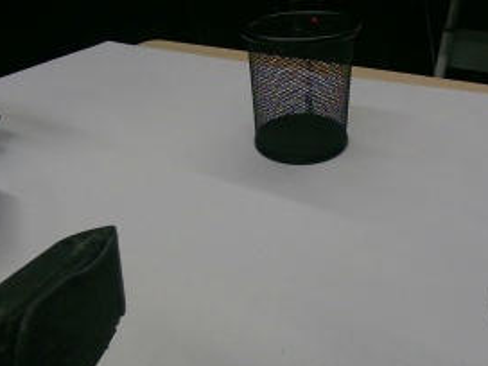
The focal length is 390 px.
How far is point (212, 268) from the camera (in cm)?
23.5
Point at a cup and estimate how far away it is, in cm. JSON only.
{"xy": [298, 40], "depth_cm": 25.8}
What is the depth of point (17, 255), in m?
0.251
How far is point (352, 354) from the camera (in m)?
0.188
